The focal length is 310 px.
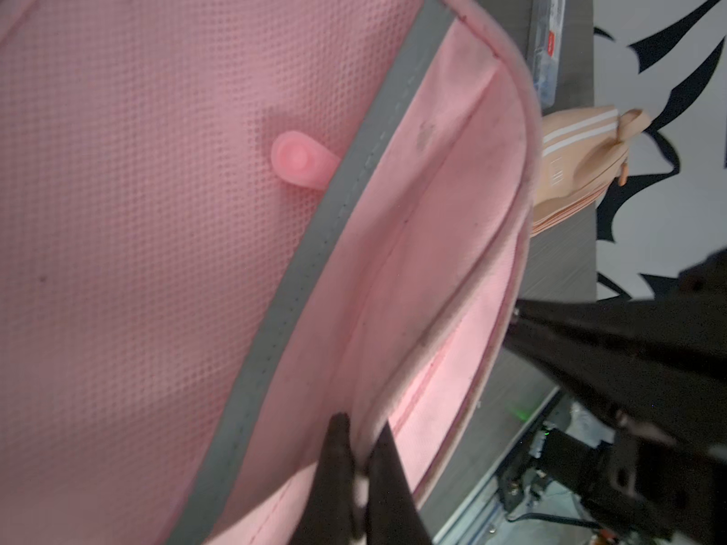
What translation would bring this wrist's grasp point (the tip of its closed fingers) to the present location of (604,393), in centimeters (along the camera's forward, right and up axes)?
(2.1, 9.2, 0.6)

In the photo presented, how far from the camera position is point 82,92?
65 mm

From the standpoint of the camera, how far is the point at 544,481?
0.466 m

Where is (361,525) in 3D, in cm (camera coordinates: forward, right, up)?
(6.7, -0.1, -5.0)

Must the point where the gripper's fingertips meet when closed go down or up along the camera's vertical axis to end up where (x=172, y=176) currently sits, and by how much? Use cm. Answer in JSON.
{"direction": "up", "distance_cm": 6.9}

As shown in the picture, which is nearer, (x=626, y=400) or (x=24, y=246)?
(x=24, y=246)

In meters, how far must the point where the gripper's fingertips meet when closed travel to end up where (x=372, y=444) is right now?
0.020

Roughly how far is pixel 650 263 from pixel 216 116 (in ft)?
2.326

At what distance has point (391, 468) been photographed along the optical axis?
0.072m

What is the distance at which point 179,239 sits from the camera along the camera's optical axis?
0.076m

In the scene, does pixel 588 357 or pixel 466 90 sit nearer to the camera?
pixel 466 90

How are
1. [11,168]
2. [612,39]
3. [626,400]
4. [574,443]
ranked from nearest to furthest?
1. [11,168]
2. [626,400]
3. [574,443]
4. [612,39]

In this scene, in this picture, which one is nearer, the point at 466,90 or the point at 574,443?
the point at 466,90

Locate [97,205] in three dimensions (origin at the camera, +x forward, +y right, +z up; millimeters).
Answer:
(68, -62, 15)

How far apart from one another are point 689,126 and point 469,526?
0.603 meters

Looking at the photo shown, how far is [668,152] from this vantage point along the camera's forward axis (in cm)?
47.3

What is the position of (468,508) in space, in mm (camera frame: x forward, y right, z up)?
(391, 129, -273)

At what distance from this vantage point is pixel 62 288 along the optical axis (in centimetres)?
7.0

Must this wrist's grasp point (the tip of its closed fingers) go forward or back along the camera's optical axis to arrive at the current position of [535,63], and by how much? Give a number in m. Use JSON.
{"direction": "forward", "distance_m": 0.243}

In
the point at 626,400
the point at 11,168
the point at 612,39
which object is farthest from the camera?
the point at 612,39

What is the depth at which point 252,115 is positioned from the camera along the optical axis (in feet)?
0.248

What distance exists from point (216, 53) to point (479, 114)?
66mm

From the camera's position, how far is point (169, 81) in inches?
2.73

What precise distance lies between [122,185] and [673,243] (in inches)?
28.09

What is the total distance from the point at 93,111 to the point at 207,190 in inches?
1.09

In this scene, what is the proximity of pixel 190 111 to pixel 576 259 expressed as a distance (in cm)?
56.8

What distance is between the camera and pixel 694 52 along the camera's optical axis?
0.418 meters
